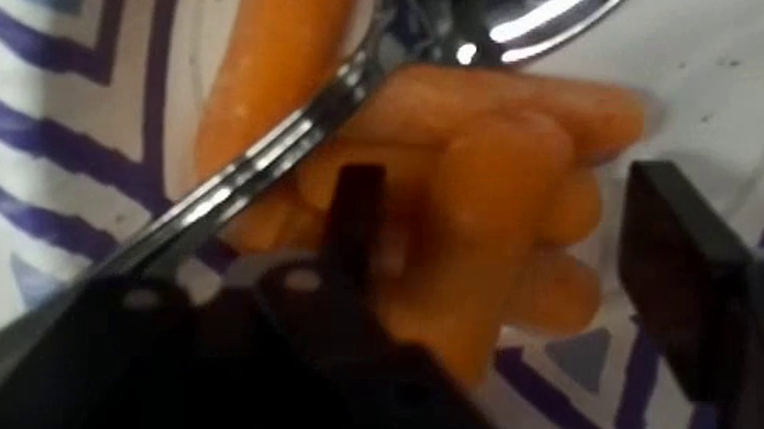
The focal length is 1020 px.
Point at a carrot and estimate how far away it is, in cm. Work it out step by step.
Location: (510, 154)
Endpoints: (428, 218), (528, 259)
Span in the image = √((528 - 428)² + (259 - 218)²) = 108 px
Actual span ≈ 1.7 cm
Depth = focal length · actual span / span in the image = 1020 · 1.7 / 108 = 16.1 cm
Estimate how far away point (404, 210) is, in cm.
16.3
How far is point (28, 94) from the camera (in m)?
0.139
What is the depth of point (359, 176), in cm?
15.6
